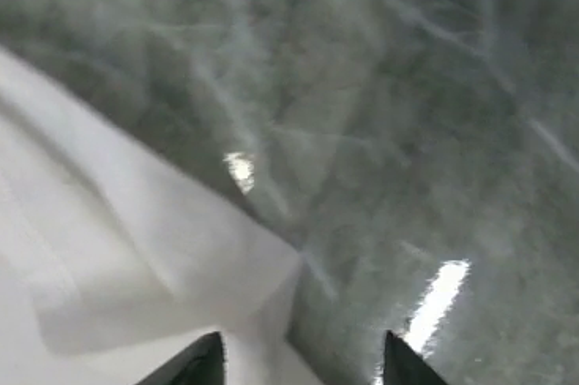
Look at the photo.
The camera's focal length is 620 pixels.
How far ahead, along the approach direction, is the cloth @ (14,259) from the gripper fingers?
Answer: 54 millimeters
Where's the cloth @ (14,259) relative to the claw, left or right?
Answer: left
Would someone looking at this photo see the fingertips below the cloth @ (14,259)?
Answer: yes
